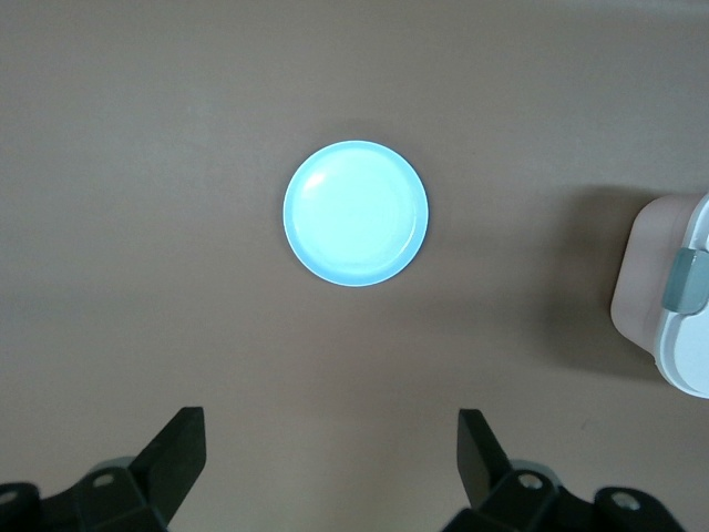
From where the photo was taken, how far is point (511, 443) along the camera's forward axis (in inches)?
24.75

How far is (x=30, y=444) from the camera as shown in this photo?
2.063 ft

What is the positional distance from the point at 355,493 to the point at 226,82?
1.985 ft

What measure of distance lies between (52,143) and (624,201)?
2.478ft

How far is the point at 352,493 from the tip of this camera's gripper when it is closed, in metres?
0.551

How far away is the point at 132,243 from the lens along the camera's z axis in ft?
1.892

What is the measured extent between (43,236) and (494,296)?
24.34 inches

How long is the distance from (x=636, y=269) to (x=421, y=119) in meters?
0.328

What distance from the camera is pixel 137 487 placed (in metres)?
0.110

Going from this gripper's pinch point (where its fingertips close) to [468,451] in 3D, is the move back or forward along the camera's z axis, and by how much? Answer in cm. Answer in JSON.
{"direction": "back", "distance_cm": 2.7}

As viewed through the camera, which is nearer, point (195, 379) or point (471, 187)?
point (471, 187)

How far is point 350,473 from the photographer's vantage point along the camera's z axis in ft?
2.090

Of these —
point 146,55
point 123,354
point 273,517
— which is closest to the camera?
point 146,55

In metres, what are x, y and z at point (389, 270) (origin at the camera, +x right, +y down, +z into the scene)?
(0.041, 0.000, 0.568)

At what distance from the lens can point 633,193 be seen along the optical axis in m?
0.565

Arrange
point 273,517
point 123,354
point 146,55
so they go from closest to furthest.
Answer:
point 146,55 → point 123,354 → point 273,517

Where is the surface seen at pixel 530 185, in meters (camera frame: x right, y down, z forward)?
(0.226, -0.112, 0.563)

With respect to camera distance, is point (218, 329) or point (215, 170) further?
point (218, 329)

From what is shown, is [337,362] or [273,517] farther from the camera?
[273,517]

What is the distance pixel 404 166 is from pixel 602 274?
30.9 cm

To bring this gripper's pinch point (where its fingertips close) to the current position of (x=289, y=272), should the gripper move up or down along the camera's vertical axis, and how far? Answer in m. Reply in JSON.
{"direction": "up", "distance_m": 0.060}

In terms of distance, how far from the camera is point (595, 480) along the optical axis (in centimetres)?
63.9

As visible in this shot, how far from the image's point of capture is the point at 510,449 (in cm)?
63.0

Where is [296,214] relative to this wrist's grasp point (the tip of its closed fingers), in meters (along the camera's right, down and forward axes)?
(-0.071, -0.136, 0.399)

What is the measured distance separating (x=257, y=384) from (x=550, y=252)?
44.6cm

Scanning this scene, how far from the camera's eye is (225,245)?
0.577m

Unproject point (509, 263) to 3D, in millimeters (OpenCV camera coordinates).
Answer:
(205, -10, 581)
